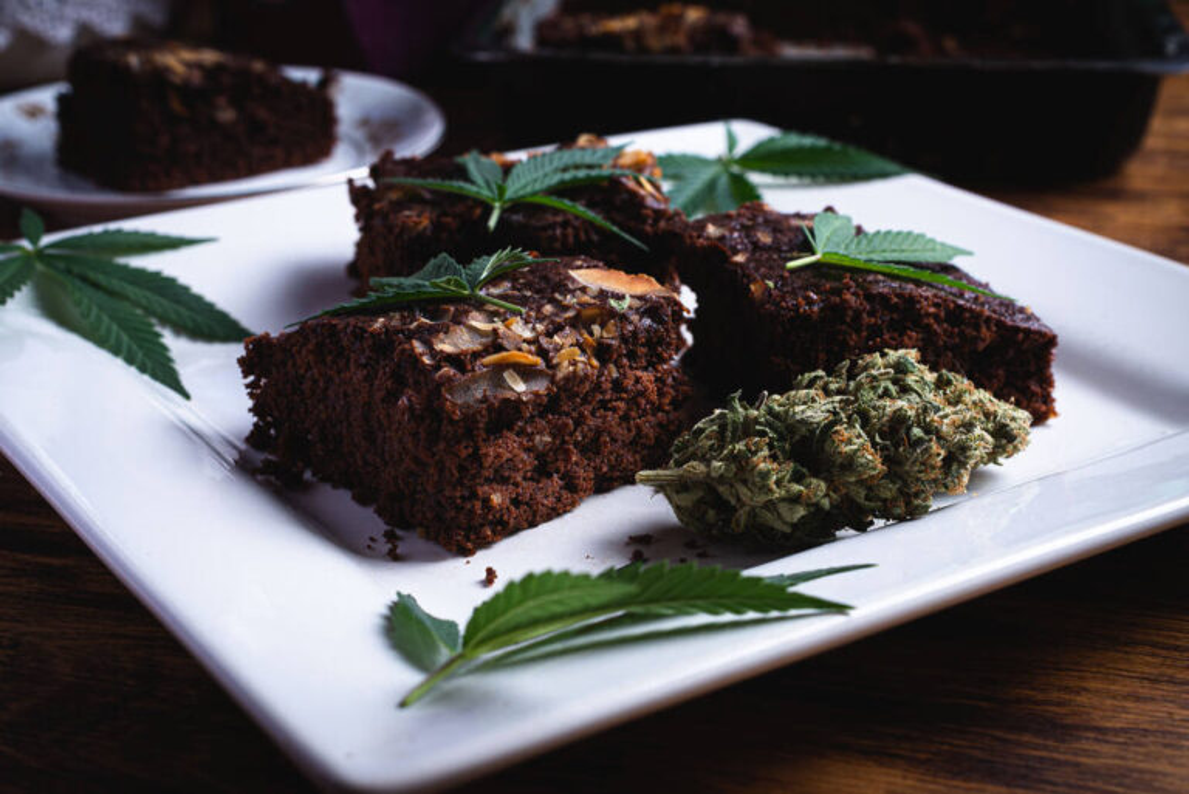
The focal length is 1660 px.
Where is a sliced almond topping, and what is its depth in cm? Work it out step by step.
Location: (620, 282)
Opposite edges: (570, 273), (674, 296)
Span in pixels = √((674 - 570)² + (296 - 273)²) = 107 px
Physical span ≈ 1.9 cm
Distance = focal length × physical span / span in pixels = 1660 × 1.9 / 107 = 29.5 cm
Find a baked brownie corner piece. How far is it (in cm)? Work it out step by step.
Location: (479, 400)
Opposite edges: (253, 431), (683, 375)
Span in pixels = √((683 - 253)² + (431 - 375)²) = 434 px
Physical span ≈ 7.2 cm
Distance = focal length × physical span / span in pixels = 1660 × 7.2 / 434 = 27.5 cm
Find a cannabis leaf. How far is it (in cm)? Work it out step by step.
Location: (582, 609)
Opposite edges: (392, 641), (861, 567)
Span in pixels = √((861 - 392)² + (641 - 567)²) = 475 px
Physical span ≈ 6.2 cm
Distance = focal length × physical span / span in pixels = 1660 × 6.2 / 475 = 21.7 cm
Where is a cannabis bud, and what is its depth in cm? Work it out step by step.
Location: (838, 452)
Opposite edges: (637, 480), (1027, 412)
Span in pixels = √((1027 - 637)² + (480 - 412)²) = 396 px
Physical span ≈ 6.2 cm
Distance = focal length × physical span / span in pixels = 1660 × 6.2 / 396 = 26.0 cm
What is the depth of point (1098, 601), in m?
0.259
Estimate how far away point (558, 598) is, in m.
0.217
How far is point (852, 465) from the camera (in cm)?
25.3
